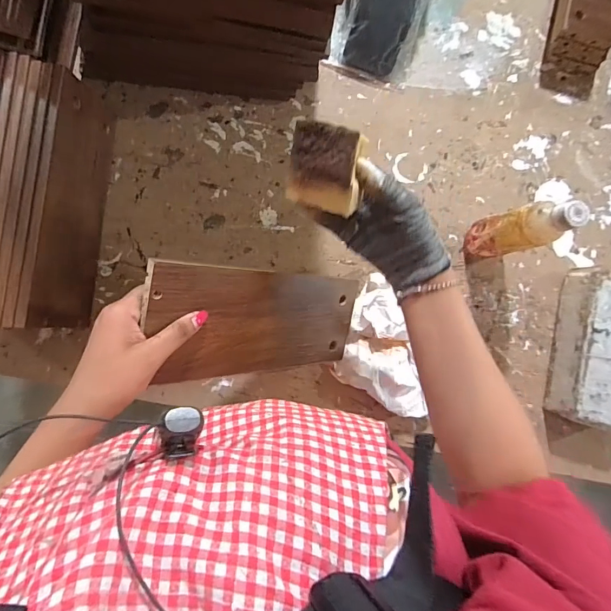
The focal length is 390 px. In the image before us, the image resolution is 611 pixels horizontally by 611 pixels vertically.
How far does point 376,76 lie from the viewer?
591mm

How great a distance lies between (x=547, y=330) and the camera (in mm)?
630

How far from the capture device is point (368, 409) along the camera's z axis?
1.884ft

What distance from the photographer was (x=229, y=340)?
0.400 metres

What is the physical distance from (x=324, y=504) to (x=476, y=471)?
22.3 centimetres

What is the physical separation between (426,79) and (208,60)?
1.112ft

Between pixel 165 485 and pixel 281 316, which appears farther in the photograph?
pixel 281 316

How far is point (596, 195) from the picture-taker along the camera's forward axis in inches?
25.46

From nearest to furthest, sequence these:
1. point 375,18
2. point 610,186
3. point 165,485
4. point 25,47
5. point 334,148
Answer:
point 165,485
point 334,148
point 25,47
point 375,18
point 610,186

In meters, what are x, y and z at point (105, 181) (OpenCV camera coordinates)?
(-0.275, -0.171, 0.503)

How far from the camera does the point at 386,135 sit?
59.5 centimetres

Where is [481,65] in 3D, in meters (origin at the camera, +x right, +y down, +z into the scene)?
(0.280, -0.386, 0.625)

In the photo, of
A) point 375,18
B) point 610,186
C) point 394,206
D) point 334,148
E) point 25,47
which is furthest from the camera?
point 610,186

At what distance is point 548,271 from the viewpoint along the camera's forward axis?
631 mm

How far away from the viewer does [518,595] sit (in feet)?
0.641

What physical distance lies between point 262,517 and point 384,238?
26.8 centimetres

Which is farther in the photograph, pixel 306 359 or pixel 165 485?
pixel 306 359

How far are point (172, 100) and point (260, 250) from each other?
26.0 centimetres

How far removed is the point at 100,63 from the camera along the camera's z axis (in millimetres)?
506

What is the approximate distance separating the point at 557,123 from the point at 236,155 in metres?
0.513

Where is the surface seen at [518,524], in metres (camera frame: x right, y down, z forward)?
(0.157, 0.162, 0.318)

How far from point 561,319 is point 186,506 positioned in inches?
24.20

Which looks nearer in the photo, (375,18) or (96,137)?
(96,137)
